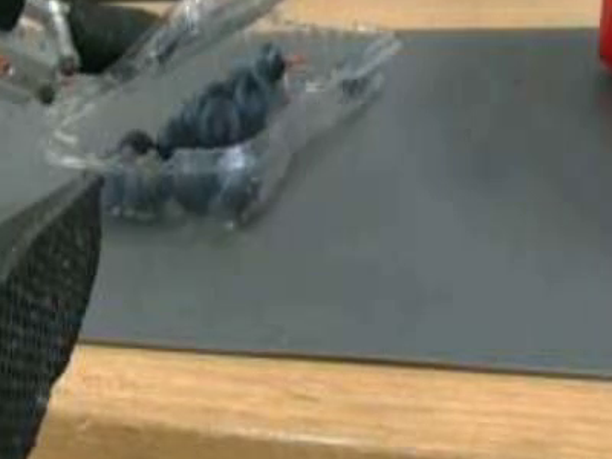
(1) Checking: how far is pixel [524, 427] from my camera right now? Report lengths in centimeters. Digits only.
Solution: 19.7
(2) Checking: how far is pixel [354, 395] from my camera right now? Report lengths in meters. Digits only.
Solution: 0.215
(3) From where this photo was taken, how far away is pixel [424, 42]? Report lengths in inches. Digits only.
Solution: 21.8
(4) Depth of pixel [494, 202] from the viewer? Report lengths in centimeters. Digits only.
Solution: 31.5
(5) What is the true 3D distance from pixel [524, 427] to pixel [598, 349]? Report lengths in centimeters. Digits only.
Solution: 4.1
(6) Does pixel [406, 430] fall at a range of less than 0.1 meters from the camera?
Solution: no
